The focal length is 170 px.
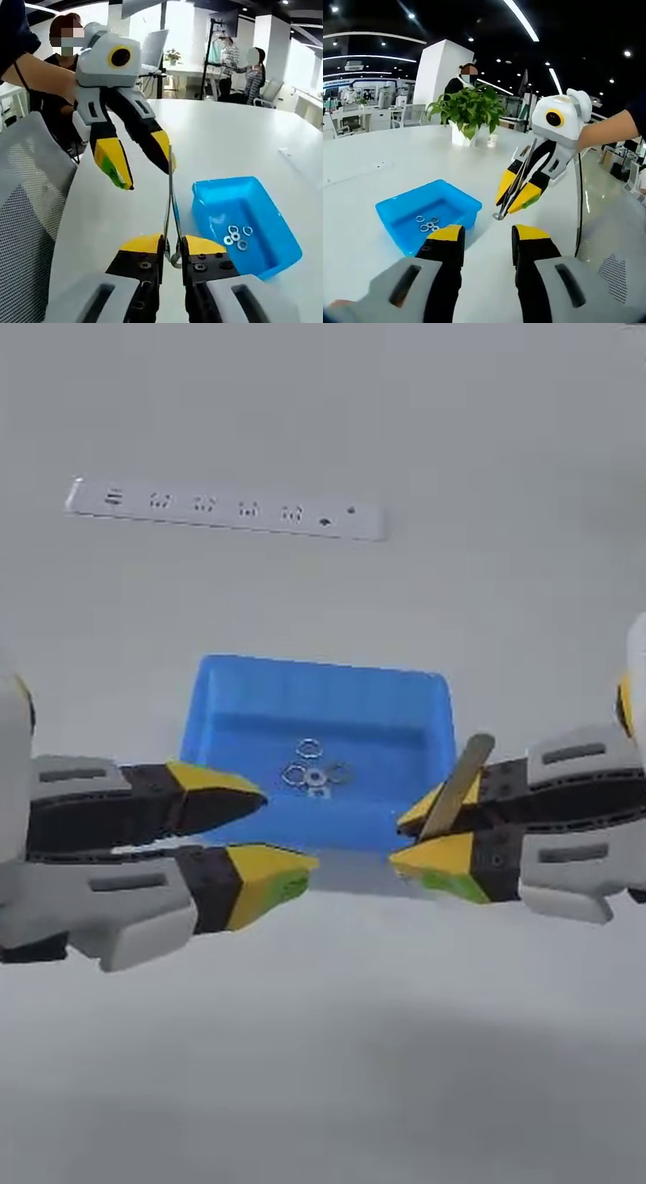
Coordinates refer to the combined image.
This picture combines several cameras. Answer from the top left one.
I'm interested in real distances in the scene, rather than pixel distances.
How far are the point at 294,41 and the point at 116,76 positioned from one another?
563.5 centimetres

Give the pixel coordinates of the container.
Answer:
(237, 200)

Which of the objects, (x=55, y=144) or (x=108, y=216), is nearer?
(x=108, y=216)

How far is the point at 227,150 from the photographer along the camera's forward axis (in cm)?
42.9

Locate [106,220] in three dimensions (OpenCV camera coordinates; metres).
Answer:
(-0.088, 0.093, 0.249)

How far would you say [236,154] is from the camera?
41.4 cm

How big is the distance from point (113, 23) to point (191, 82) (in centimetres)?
260.9

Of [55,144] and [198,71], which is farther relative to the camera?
[198,71]

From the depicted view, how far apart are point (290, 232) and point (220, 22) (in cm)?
209.2

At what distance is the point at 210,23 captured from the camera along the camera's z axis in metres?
1.391

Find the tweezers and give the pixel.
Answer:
(171, 199)

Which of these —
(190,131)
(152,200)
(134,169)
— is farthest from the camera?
(190,131)

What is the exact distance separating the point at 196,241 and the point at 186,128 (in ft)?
1.485

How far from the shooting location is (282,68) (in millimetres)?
2977

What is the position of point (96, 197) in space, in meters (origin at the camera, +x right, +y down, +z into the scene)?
(-0.118, 0.065, 0.284)

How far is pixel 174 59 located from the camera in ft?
9.044

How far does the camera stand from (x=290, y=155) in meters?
0.422

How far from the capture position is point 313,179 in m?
0.329

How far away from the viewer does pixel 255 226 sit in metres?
0.235

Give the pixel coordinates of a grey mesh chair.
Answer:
[7, 227]
